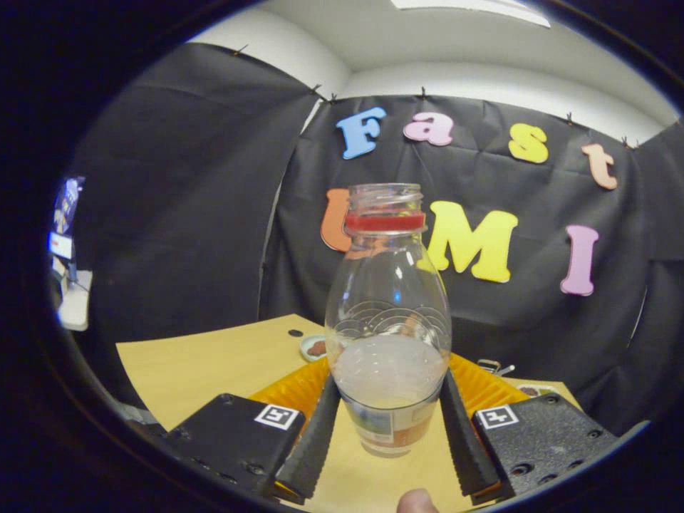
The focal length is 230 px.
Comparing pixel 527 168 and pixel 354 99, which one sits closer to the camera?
pixel 527 168

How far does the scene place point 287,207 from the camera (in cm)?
119.3

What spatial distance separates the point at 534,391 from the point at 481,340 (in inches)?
12.13

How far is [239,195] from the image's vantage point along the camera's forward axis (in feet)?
3.559

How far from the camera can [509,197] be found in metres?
0.698

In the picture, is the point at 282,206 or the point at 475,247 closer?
the point at 475,247

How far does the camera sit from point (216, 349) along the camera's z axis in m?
0.610

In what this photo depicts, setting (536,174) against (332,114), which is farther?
(332,114)

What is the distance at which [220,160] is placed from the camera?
95.4 centimetres

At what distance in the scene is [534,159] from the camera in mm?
652

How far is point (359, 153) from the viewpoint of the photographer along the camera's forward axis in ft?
3.551

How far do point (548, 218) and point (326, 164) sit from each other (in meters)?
1.099

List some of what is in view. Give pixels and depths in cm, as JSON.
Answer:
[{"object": "wooden table", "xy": [204, 360], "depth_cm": 53.3}, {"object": "small dish", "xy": [313, 348], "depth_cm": 69.1}, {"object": "bottle", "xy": [388, 320], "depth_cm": 8.9}, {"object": "orange coaster", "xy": [293, 388], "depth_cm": 9.8}]

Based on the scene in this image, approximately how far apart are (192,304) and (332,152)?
1147 mm

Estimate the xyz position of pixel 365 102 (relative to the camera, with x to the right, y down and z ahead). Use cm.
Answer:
(8.2, -110.5, 115.1)

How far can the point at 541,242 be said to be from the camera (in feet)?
2.007

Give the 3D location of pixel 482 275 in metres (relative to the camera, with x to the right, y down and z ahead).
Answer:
(0.485, 0.074, 0.706)

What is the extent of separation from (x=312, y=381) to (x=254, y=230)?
1.191m
